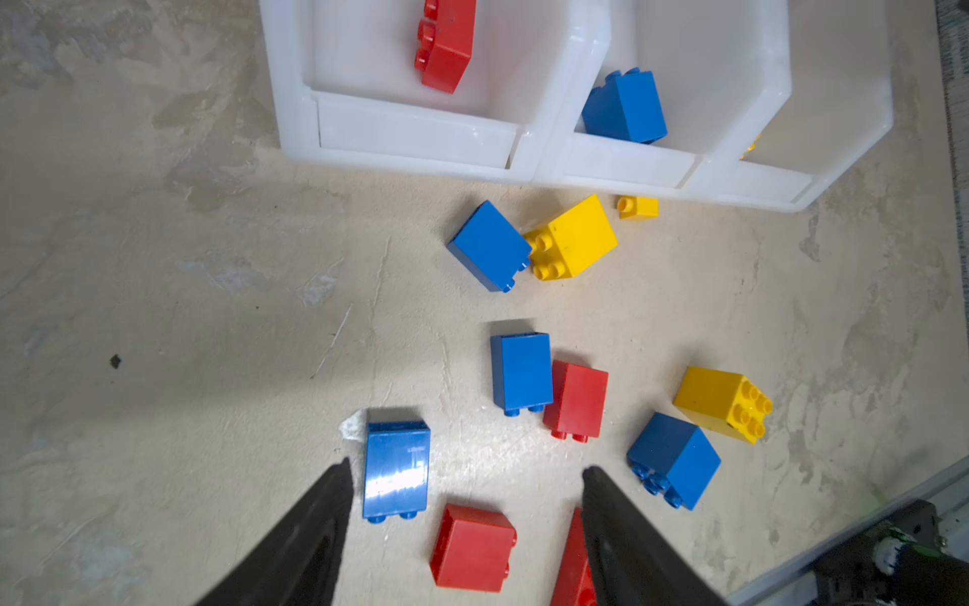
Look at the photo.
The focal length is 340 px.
Query: What's the horizontal direction, as seen in this image, that the small yellow brick near (637, 209) should be moved to line up with the gripper?
Result: left
Query: Left or right in the image: which way should the blue brick near (674, 461) be moved to line up with the gripper?
Result: left
Query: Up or down: which image direction moves the gripper away from the small yellow brick near (637, 209)?
Result: down
